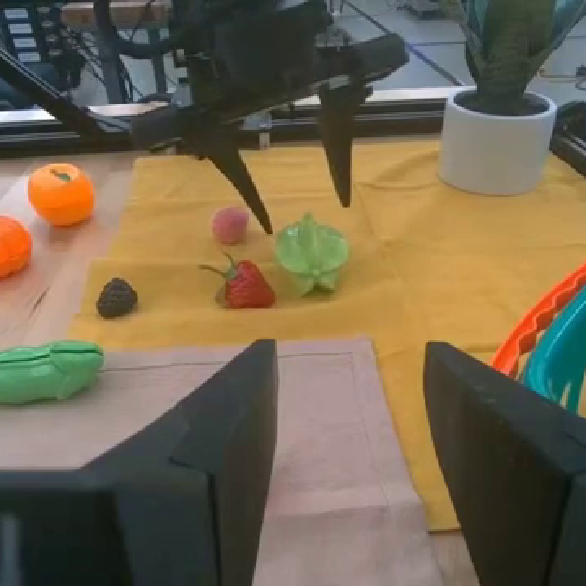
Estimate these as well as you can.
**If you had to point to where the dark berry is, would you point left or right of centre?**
Left.

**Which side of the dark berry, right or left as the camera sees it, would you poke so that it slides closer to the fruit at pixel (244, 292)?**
Left.

